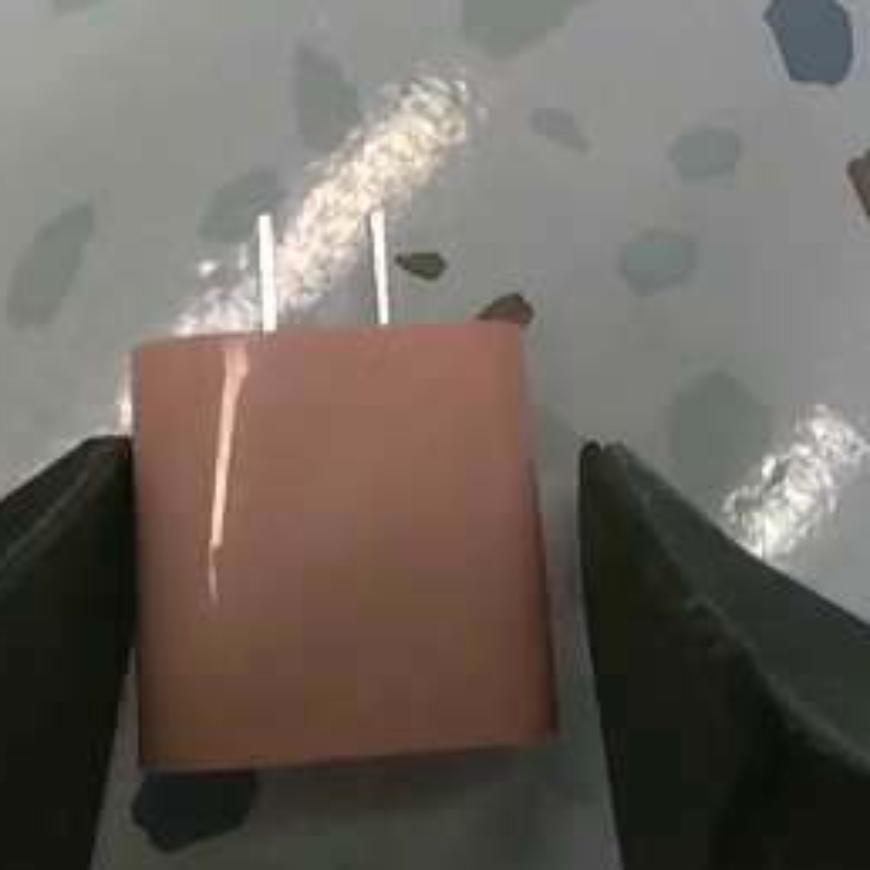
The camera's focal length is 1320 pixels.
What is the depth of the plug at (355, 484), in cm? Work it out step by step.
Physical size ~ 3.9 cm
Opposite edges: (136, 501), (532, 472)
Apparent size = sqrt((532 - 136)**2 + (501 - 472)**2) = 397 px
Depth = focal length * physical size / apparent size = 1320 * 3.9 / 397 = 13.0 cm
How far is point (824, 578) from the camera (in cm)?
16.0
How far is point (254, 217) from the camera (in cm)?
16.2
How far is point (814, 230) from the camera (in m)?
0.17
